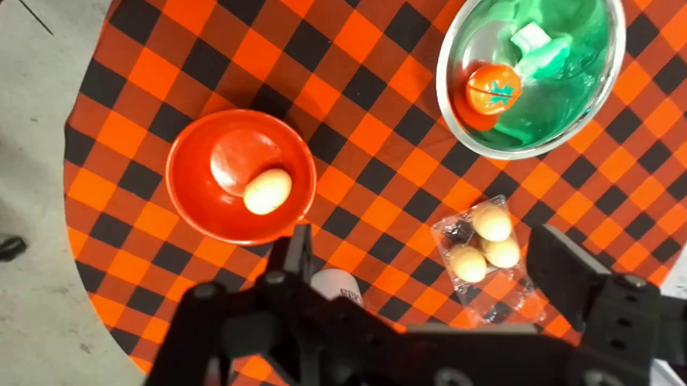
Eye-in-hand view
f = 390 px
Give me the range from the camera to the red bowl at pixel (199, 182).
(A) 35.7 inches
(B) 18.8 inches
(B) 18.8 inches

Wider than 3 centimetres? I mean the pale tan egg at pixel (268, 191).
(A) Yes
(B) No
(A) Yes

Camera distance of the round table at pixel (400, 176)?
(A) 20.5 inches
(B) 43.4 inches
(A) 20.5 inches

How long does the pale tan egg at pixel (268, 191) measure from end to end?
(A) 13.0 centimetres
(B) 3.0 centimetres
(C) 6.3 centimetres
(C) 6.3 centimetres

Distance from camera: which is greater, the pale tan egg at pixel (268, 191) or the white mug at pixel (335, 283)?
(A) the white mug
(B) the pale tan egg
(A) the white mug

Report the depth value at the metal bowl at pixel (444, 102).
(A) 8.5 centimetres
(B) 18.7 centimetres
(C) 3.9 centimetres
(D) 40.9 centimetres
(D) 40.9 centimetres

